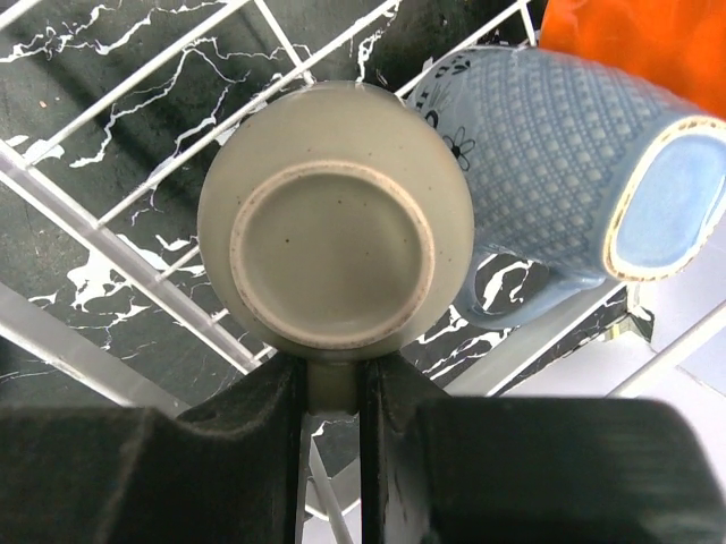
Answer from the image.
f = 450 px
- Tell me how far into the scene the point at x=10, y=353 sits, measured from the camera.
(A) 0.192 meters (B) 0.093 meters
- (A)
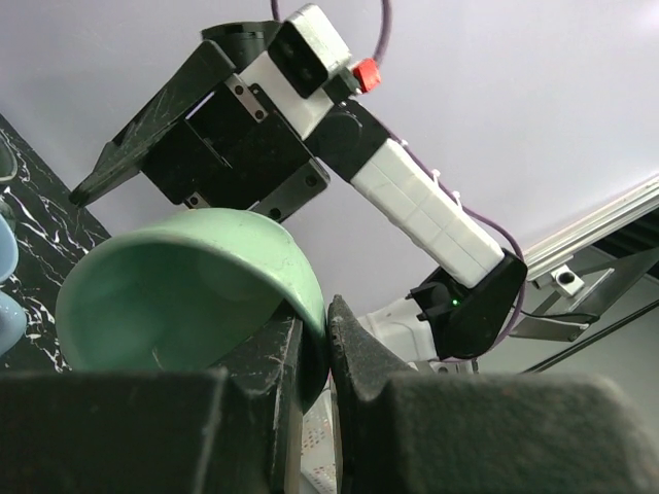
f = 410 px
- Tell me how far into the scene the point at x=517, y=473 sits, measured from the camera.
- 0.029 meters
